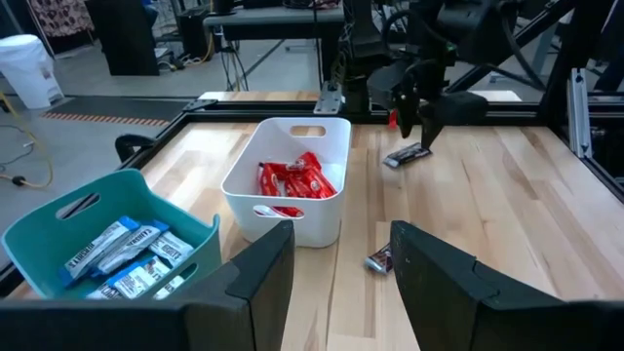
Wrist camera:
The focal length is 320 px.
Gripper needs to face the teal bin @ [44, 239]. What's the shift across and up/down? Answer: 310 millimetres to the left, 126 millimetres down
Please report the distance between the lens and the teal bin. Answer: About 346 millimetres
